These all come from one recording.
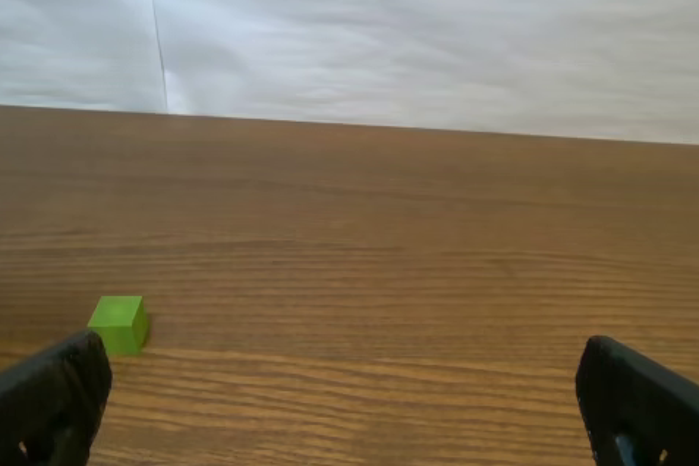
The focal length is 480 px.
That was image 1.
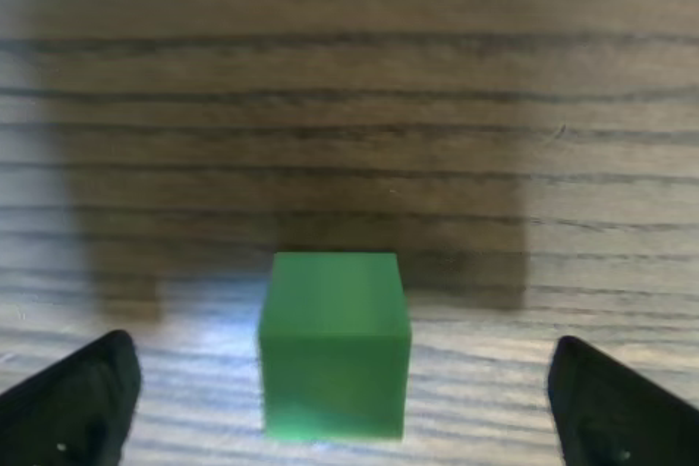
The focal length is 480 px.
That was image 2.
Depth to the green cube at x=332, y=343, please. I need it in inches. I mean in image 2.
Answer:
Close to 3.2 inches.
